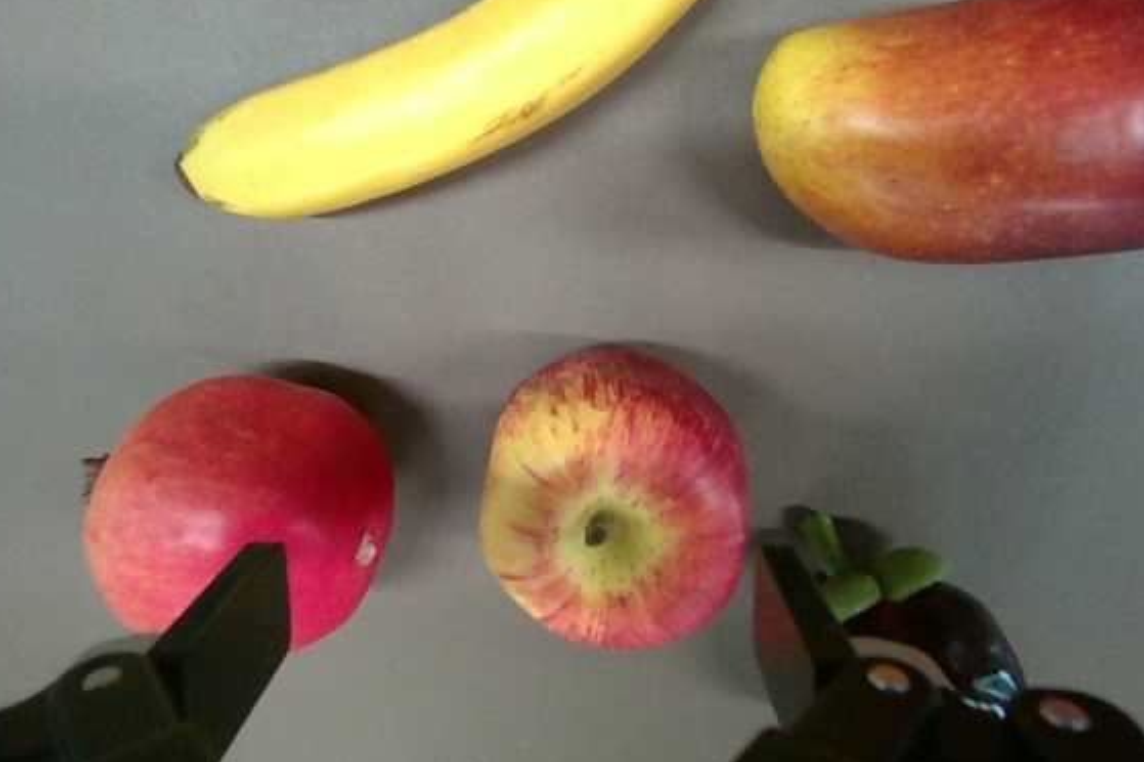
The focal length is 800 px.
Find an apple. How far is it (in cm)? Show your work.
Position in the image: (617, 496)
Edge pixels: (488, 473), (747, 524)
Span in the image = √((747 − 488)² + (524 − 473)²) = 264 px
Physical span ≈ 6.3 cm
Depth = focal length × physical span / span in the image = 800 × 6.3 / 264 = 19.1 cm
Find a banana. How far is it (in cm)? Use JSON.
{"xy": [504, 25], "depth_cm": 19.4}
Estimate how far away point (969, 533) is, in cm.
24.2
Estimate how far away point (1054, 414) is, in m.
0.233
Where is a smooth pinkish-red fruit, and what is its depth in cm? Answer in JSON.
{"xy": [236, 504], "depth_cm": 19.1}
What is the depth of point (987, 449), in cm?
23.7
